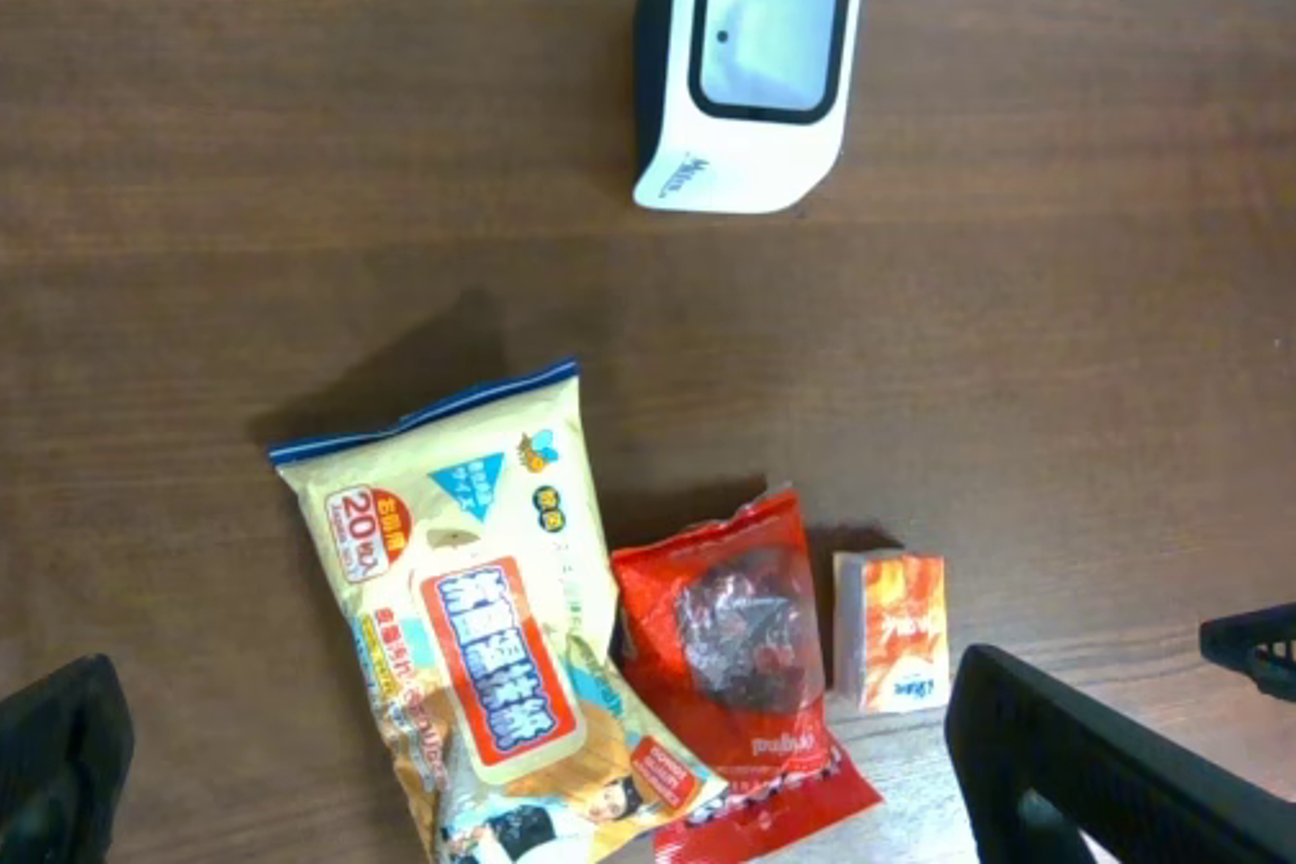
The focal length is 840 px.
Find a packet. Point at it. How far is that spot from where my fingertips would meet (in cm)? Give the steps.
Where the fingertips would meet: at (537, 699), depth ~ 9.5 cm
Packet: at (546, 770), depth ~ 34.0 cm
Ahead = object depth - fingertip depth = 34.0 - 9.5 = 24.5 cm
Right of the fingertips ~ 0.1 cm
Down from the fingertips ~ 11.6 cm
Straight-line distance = sqrt(ahead**2 + right**2 + down**2) = sqrt(24.5**2 + 0.1**2 + 11.6**2) = 27.1 cm
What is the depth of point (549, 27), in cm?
42.5
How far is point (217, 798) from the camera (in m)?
0.36
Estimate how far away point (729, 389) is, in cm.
43.2
